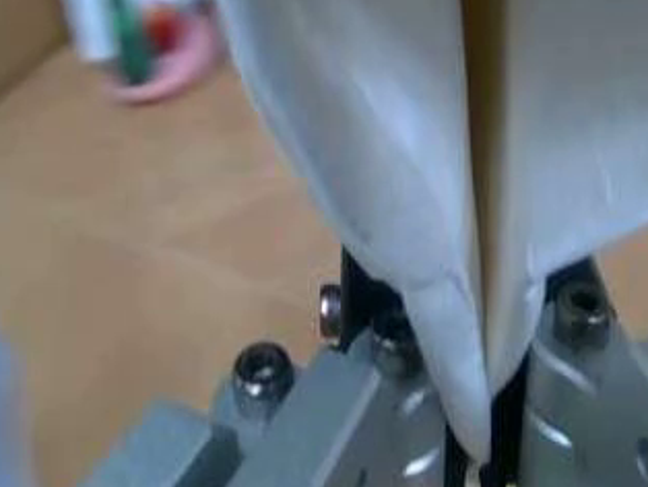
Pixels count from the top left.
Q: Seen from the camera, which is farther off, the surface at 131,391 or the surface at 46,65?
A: the surface at 46,65
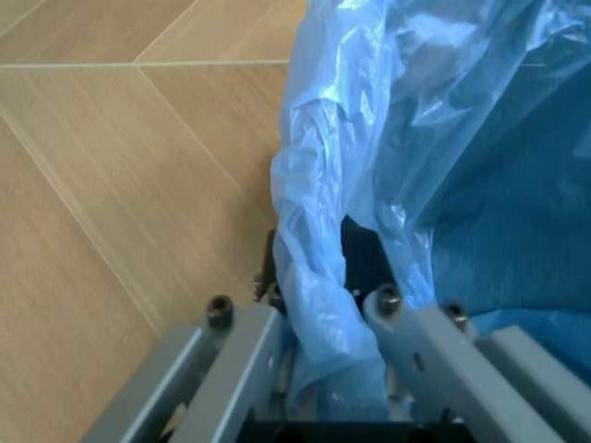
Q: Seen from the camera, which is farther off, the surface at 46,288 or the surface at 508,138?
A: the surface at 46,288
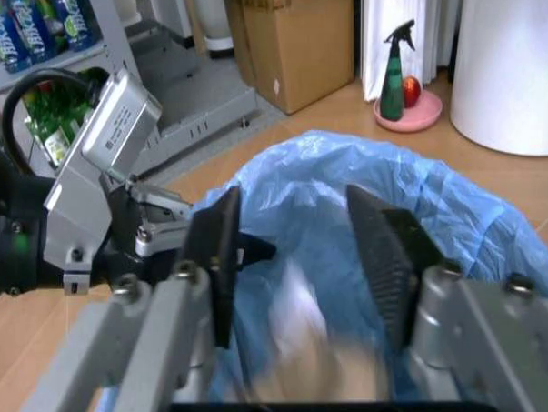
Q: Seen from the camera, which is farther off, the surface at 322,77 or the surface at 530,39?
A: the surface at 322,77
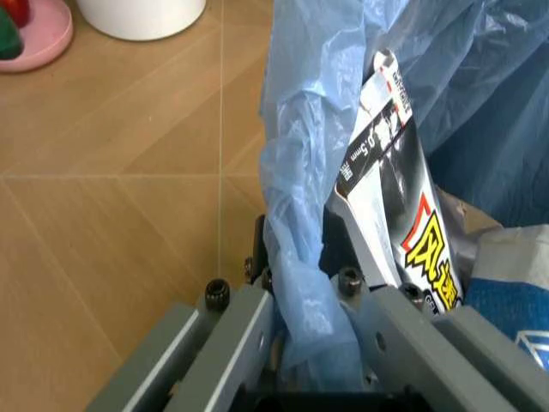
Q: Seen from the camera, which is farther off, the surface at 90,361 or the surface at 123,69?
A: the surface at 123,69
